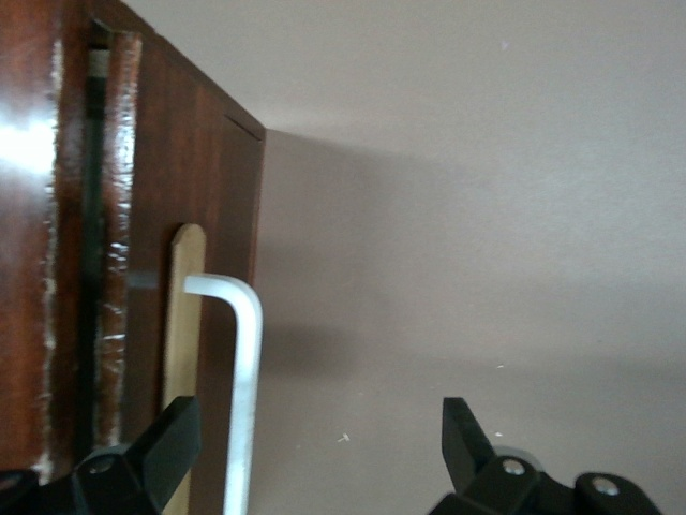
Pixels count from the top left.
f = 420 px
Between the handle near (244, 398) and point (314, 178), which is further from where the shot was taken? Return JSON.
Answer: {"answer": "point (314, 178)"}
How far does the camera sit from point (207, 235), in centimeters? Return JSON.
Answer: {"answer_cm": 20.5}
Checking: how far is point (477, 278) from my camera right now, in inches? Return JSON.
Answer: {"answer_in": 12.3}
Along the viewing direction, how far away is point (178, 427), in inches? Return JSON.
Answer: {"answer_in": 5.2}
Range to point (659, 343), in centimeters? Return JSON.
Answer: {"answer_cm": 30.8}
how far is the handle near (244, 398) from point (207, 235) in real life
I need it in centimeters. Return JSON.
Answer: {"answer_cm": 8.2}
